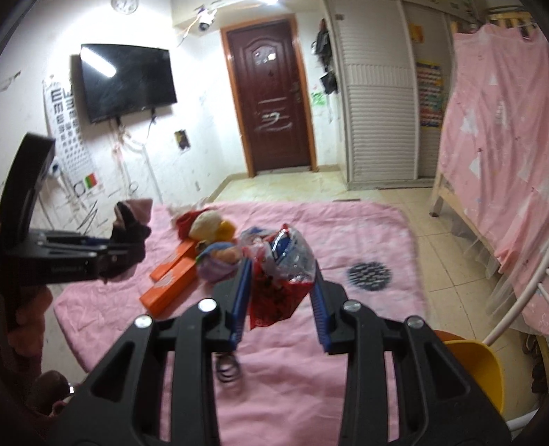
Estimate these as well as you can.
Prompt: Which is the more faraway one, pixel (195, 170) or pixel (245, 367)?
Response: pixel (195, 170)

Prompt: What depth would a depth sensor at the camera report for pixel (445, 199)?
Response: 1.21 metres

Prompt: From where this photo was taken, how far away is pixel (238, 309)?
Response: 0.08 metres

Prompt: I need the actual distance from pixel (245, 367) to pixel (229, 139), not the on-screen one.
Response: 2.72 metres

Prompt: Who's farther from the camera here, pixel (371, 113) or pixel (229, 139)?
Response: pixel (229, 139)

Prompt: Pixel (352, 142) is how far from the camera?
Response: 1.78 metres

